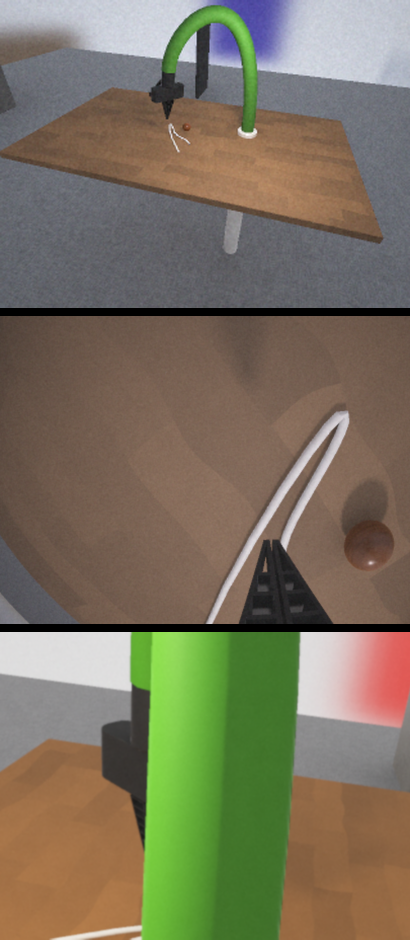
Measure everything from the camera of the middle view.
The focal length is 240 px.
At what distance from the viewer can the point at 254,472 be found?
162mm

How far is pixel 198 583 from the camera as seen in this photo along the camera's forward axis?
0.210 meters

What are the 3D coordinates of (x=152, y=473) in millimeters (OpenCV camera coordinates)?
(-39, 3, 178)

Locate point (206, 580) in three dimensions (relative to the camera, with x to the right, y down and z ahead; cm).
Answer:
(-0.2, 10.2, 20.7)

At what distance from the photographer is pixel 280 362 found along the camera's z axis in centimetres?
13.4

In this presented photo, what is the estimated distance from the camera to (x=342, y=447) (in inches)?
5.65

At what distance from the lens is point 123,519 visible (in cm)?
20.0

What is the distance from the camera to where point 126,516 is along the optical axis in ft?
0.649

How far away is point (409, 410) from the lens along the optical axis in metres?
0.122

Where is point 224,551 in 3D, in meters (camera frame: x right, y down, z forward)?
(0.014, 0.067, 0.190)

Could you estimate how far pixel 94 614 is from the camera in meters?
0.280

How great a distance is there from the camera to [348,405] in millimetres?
133
